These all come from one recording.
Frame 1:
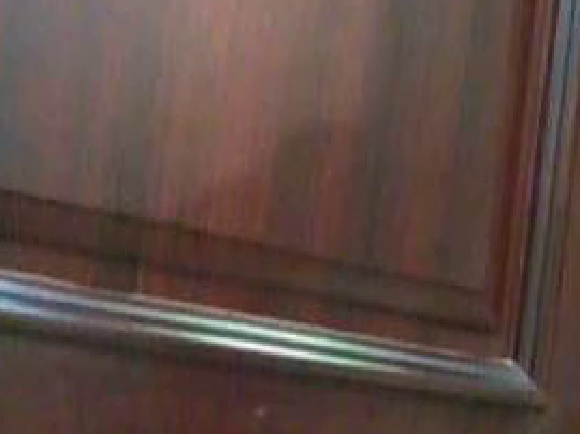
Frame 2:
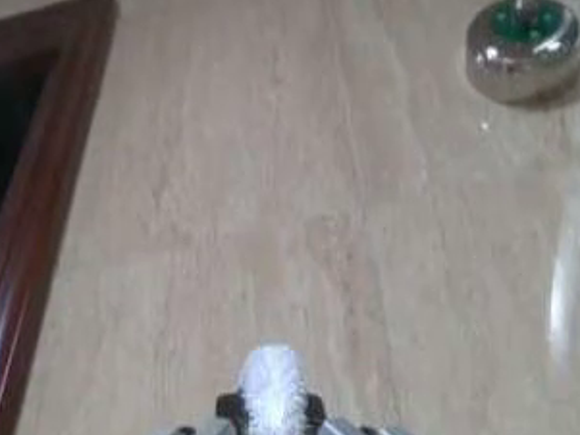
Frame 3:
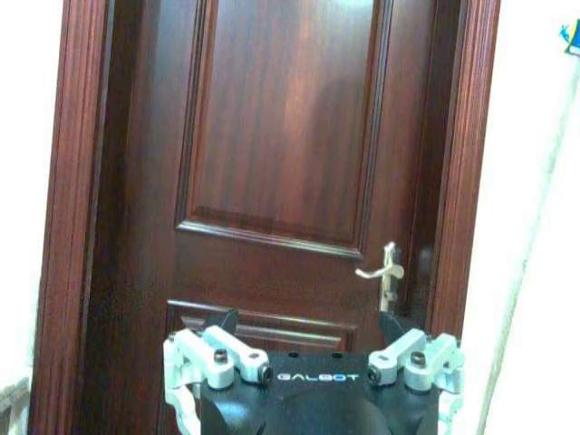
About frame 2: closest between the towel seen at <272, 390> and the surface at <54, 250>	towel seen at <272, 390>
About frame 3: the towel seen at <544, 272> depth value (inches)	26.1
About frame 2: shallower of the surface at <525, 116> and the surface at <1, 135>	surface at <525, 116>
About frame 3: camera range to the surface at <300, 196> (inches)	27.0
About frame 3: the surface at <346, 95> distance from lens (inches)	27.3
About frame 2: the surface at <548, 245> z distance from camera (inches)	16.9
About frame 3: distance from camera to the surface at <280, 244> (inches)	26.7
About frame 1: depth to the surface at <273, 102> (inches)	14.1
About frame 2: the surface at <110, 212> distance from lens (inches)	20.8
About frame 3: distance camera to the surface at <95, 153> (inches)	20.9
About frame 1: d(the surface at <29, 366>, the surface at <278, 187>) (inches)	5.3
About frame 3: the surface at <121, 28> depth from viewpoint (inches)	22.1
